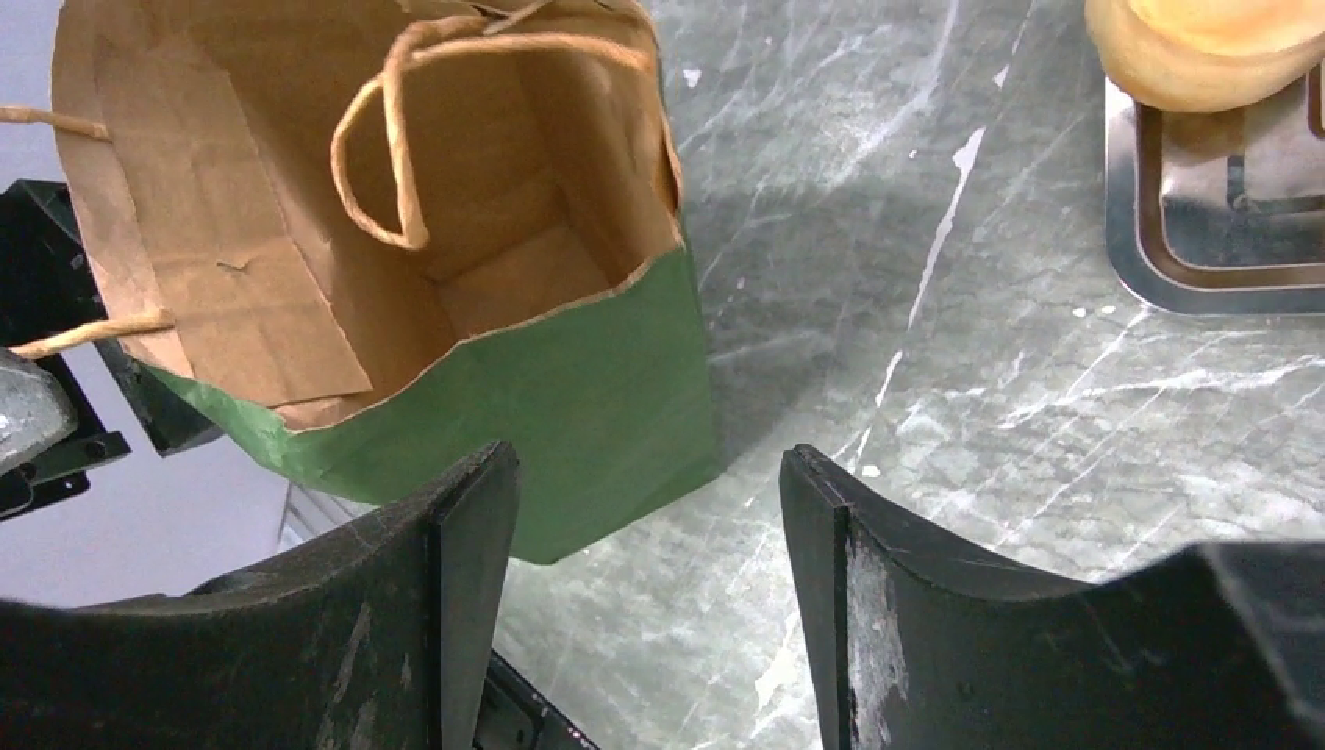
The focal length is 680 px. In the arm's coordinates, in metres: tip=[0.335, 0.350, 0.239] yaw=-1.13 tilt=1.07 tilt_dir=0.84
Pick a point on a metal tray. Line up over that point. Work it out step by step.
Metal tray: at (1211, 175)
Going straight down, the gripper lands at: (934, 436)
Error right in the image ≈ 0.113 m
Error up in the image ≈ 0.106 m
Image right, in the arm's axes = (cos(yaw), sin(yaw)) = (cos(-1.13), sin(-1.13)) = (0.427, -0.904)
Image up, in the arm's axes = (-sin(yaw), cos(yaw)) = (0.904, 0.427)
Move = error right × image right + error up × image up = 0.113 × (0.427, -0.904) + 0.106 × (0.904, 0.427) = (0.144, -0.057) m
Goal = tip + move = (0.335, 0.350) + (0.144, -0.057) = (0.479, 0.293) m
Distance to move = √(0.144² + (-0.057)²) = 0.155 m
Lined up before moving (within 0.02 m)? 0.155 ≥ 0.02, so no
